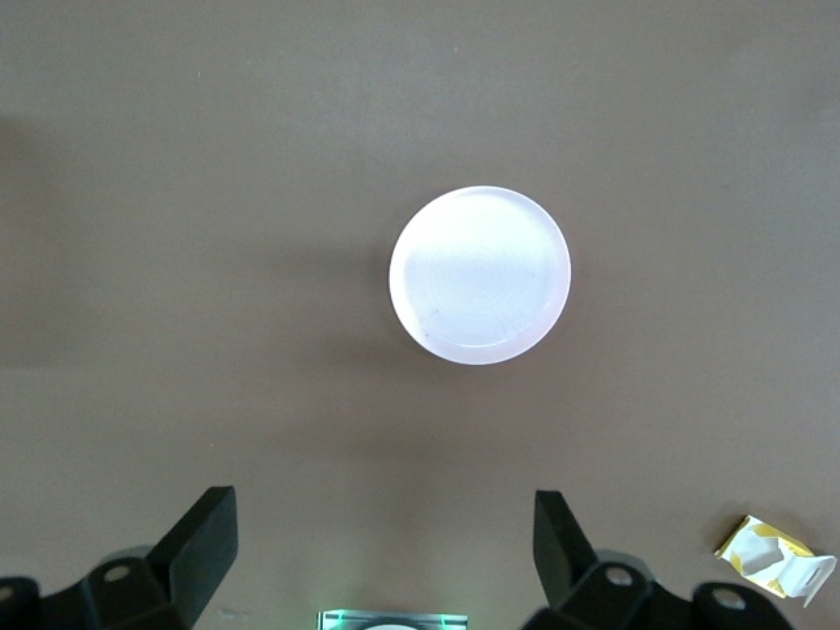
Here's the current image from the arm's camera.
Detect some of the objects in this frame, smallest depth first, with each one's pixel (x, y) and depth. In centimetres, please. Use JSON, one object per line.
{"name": "white round plate", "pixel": [479, 274], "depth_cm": 52.9}
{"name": "crumpled white yellow wrapper", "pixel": [767, 557], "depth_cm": 62.5}

